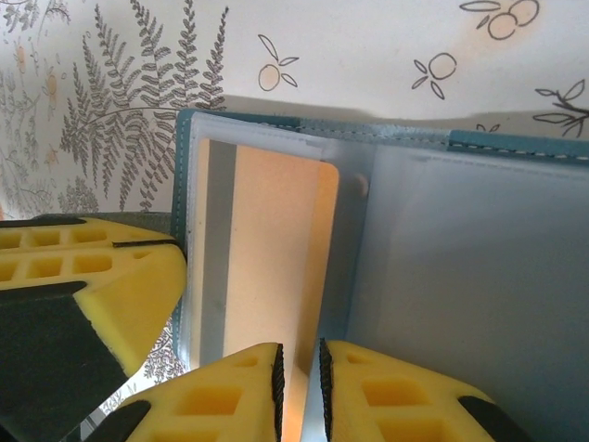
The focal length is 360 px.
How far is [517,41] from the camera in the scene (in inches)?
2.73

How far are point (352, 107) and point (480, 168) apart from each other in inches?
1.46

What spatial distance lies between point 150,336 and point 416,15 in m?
0.116

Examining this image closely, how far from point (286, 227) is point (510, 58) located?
61mm

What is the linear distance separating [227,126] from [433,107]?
58 millimetres

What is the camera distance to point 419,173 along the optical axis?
0.078 m

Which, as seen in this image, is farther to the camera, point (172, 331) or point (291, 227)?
point (172, 331)

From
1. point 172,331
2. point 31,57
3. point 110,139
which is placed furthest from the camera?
point 31,57

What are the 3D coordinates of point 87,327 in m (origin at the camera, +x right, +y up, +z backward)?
(-0.056, -0.029, -0.097)

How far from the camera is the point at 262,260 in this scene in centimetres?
10.2

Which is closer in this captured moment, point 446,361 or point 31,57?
point 446,361

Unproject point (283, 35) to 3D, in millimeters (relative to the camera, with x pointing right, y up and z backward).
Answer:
(-3, 54, -105)

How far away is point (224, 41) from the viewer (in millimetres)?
120

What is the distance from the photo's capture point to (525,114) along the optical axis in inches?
2.76

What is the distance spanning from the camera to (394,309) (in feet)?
0.276

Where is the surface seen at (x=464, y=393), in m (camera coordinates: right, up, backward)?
(0.030, -0.031, -0.064)

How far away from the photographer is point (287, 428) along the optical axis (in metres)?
0.105

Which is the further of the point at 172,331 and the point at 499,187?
the point at 172,331

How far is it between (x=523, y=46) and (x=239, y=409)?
8.5 centimetres

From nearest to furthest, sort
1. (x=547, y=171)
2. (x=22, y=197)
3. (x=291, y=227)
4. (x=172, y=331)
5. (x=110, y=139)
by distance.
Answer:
1. (x=547, y=171)
2. (x=291, y=227)
3. (x=172, y=331)
4. (x=110, y=139)
5. (x=22, y=197)

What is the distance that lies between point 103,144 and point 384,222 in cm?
16.1

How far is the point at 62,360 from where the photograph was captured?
9.7cm

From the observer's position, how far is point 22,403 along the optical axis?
0.095 m
